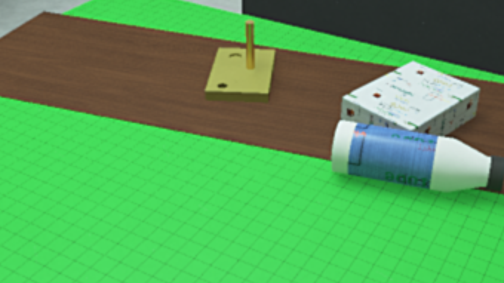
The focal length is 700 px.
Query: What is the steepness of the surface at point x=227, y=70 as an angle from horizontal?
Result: 0°.
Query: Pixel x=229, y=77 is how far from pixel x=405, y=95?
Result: 19.8 centimeters.
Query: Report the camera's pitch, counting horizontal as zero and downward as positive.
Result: 33°.
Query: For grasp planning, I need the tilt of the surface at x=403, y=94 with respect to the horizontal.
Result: 0°.
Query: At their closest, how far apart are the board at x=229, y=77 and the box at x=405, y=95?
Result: 8.7 centimeters.
